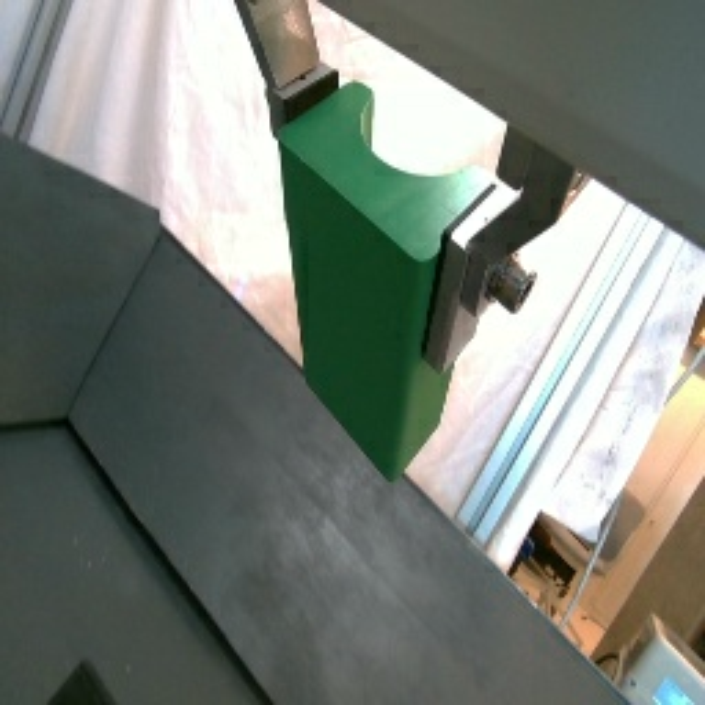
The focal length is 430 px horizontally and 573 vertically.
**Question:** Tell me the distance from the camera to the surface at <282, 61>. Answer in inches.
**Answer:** The camera depth at the surface at <282, 61> is 4.9 in.

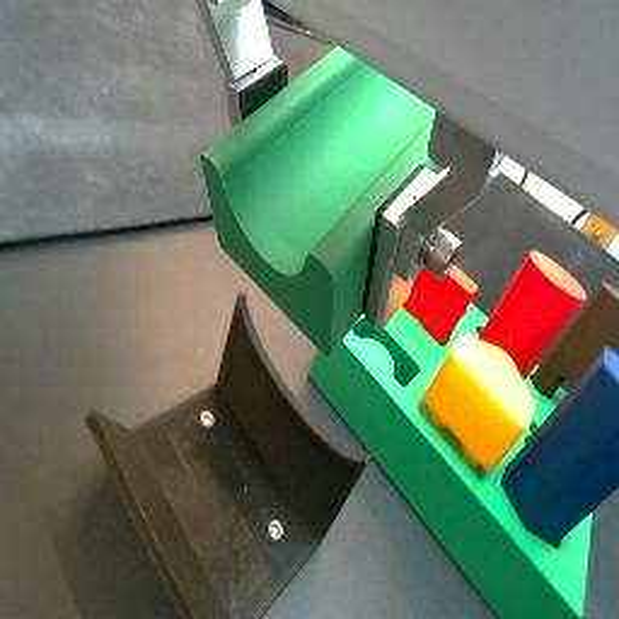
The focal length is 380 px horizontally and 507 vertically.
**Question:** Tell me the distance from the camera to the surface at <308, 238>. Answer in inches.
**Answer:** The camera depth at the surface at <308, 238> is 5.3 in.

